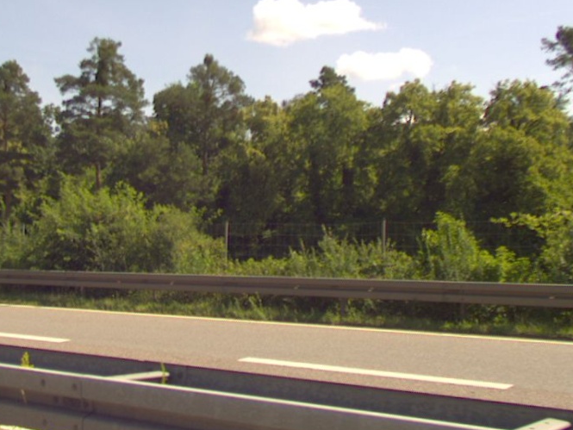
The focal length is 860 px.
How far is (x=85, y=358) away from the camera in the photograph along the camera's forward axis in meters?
10.1

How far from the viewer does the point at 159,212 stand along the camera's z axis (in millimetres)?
19637

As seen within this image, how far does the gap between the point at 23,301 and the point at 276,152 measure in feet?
152

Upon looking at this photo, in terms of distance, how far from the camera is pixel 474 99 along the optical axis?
6177 centimetres

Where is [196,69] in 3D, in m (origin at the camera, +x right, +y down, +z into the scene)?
(-6.99, -10.87, 66.27)

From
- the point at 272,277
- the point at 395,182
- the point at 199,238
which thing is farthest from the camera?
the point at 395,182

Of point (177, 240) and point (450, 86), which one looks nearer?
point (177, 240)

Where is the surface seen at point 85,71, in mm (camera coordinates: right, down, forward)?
(-17154, -11954, 71866)

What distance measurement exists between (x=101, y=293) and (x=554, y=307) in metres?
8.82

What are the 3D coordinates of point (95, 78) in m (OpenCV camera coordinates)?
(-15.83, -10.98, 69.75)

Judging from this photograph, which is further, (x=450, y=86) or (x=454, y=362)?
(x=450, y=86)

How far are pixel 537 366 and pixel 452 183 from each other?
158 ft

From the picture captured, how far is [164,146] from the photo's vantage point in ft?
204

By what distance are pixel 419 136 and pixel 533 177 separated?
759cm

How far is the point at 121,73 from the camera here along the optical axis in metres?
71.4

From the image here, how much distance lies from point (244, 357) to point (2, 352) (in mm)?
3148

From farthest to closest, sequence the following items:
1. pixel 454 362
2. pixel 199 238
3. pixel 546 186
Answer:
pixel 546 186
pixel 199 238
pixel 454 362

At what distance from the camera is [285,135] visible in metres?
62.2

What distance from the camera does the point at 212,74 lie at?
65454 millimetres

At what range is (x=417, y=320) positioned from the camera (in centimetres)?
1346

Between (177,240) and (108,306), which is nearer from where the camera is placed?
(108,306)

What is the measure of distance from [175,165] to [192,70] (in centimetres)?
945

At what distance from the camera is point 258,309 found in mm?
15348
